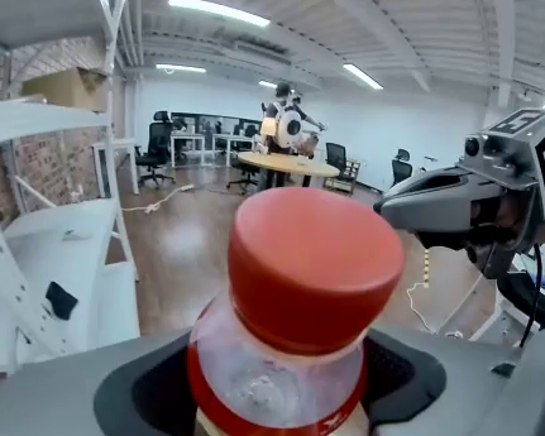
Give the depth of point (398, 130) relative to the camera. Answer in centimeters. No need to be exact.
It's roughly 370 cm from the lens.
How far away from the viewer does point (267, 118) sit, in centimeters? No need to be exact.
190 cm.
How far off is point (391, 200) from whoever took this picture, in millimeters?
Somewhere near 151 mm.
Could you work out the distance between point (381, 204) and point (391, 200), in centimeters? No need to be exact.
roughly 1 cm
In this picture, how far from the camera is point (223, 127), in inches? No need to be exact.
It's roughly 198 in from the lens.
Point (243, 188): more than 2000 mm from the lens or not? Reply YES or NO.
YES
